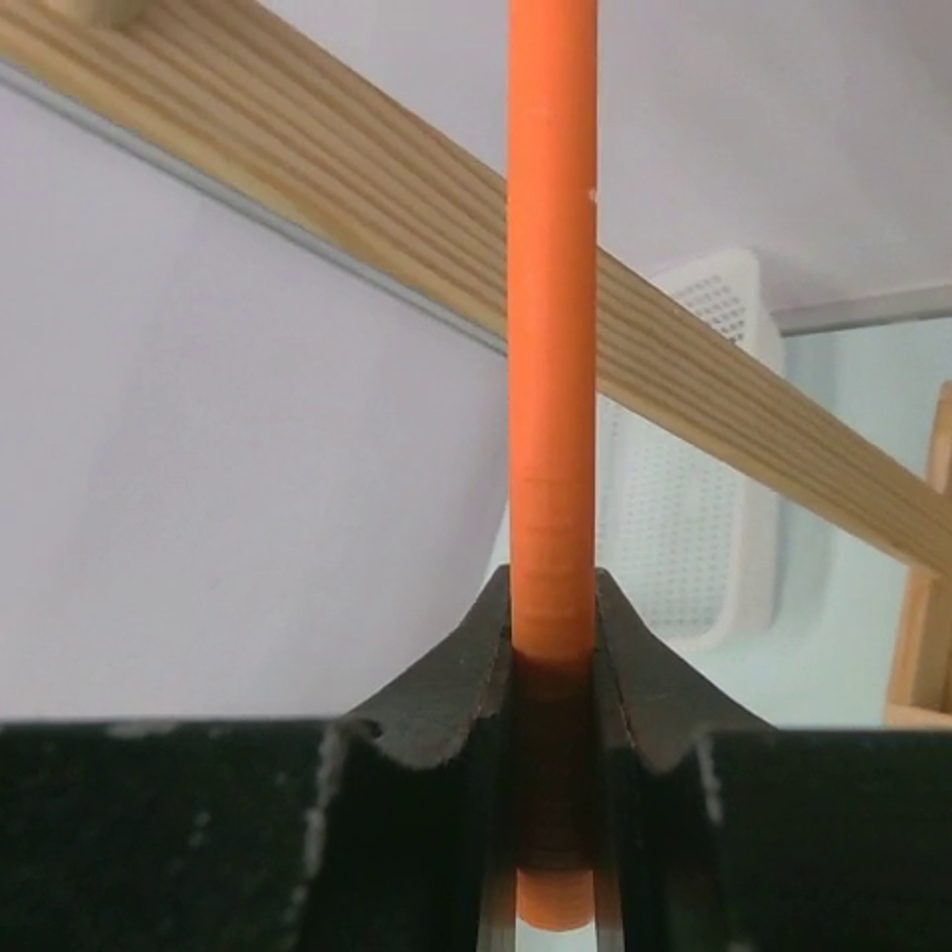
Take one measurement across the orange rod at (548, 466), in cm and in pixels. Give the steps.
Actual span ~ 1.0 cm
Endpoints: (510, 466), (594, 466)
Span in the image = 594 - 510 = 84 px
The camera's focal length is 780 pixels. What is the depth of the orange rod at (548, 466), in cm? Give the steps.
Distance = focal length * actual span / span in the image = 780 * 1.0 / 84 = 9.3 cm
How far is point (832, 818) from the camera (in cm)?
3.1
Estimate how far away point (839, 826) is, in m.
0.031
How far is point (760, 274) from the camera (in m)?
0.694
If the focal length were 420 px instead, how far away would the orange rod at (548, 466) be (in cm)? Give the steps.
Distance = focal length * actual span / span in the image = 420 * 1.0 / 84 = 5.0 cm
